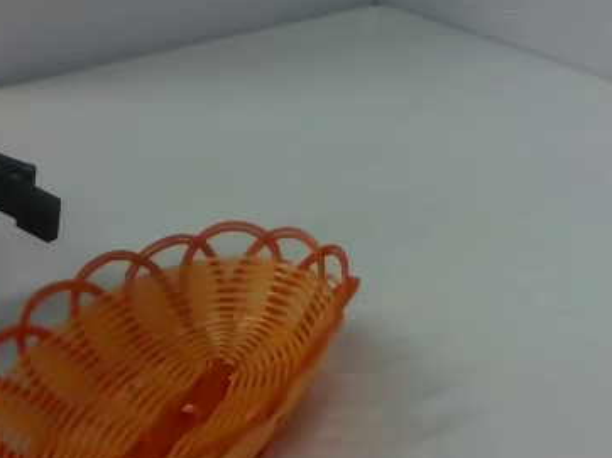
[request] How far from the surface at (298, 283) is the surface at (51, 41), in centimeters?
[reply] Approximately 50.8 centimeters.
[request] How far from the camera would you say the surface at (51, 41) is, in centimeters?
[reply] Estimated at 84.4 centimeters.
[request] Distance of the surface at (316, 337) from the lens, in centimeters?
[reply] About 36.9 centimeters.
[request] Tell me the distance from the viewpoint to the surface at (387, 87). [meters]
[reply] 0.716 meters, roughly.
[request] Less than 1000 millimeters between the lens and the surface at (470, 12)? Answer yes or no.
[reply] yes
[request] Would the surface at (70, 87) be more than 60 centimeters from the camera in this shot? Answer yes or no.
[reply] yes
